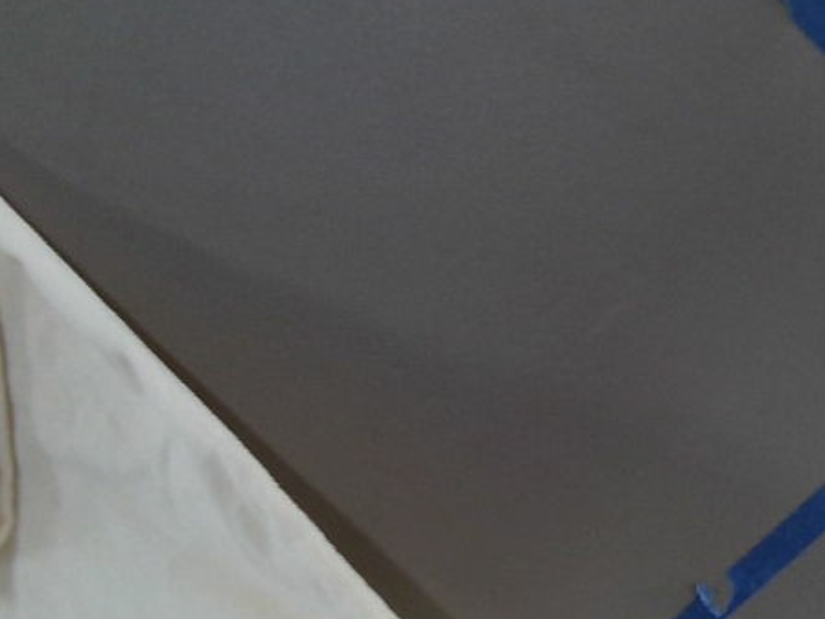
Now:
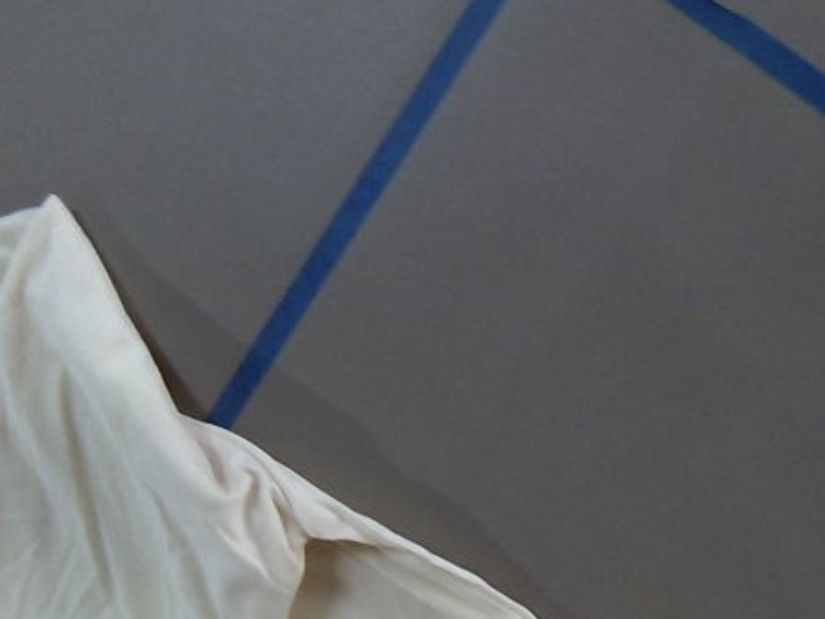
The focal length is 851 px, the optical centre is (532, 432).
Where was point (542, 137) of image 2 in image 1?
out of view
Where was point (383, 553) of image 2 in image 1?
out of view
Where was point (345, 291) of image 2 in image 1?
out of view
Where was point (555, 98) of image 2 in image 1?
out of view
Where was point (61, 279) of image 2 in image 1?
out of view
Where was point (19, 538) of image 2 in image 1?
out of view
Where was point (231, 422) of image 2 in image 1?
out of view
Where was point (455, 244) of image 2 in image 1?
out of view
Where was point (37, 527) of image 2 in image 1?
out of view
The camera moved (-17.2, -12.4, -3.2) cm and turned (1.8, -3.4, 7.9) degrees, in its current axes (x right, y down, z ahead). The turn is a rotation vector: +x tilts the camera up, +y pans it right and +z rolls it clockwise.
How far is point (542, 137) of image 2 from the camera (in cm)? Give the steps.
Match in image 1: out of view, so can't triangulate
Estimated depth ≈ 28.3 cm
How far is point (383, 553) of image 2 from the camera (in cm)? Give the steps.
Match in image 1: out of view, so can't triangulate
Estimated depth ≈ 30.7 cm
